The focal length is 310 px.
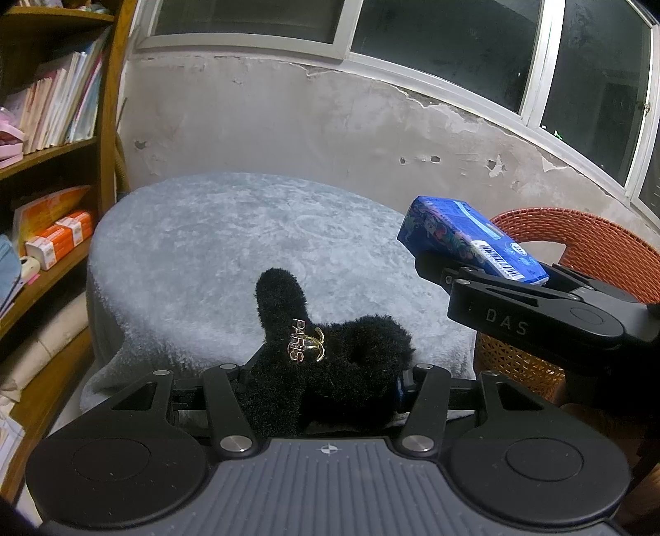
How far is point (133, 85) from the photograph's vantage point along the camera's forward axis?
83.4 cm

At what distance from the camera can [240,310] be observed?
0.909 feet

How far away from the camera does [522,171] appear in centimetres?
98.1

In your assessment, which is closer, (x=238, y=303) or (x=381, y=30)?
(x=238, y=303)

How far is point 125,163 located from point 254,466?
53.57 inches

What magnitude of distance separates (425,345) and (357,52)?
1047mm

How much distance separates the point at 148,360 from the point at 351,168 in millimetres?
960

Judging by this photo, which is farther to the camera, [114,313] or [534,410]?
[114,313]

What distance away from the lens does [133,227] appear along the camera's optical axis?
0.35 meters

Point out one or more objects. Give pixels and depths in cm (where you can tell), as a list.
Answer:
- black furry hair accessory (330, 371)
- orange woven chair (594, 248)
- round table (231, 231): 40.9 cm

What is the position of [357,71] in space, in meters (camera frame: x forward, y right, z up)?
(0.856, 0.096, 0.706)

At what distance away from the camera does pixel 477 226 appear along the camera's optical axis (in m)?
0.18

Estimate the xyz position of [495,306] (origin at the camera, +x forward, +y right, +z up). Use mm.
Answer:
(121, 73, -11)

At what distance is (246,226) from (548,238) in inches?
29.45

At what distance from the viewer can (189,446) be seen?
2.24 inches

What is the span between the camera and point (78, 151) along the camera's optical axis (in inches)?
22.95

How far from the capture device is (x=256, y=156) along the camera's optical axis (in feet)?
3.31

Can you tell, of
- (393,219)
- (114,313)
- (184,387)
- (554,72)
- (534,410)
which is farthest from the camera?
(554,72)
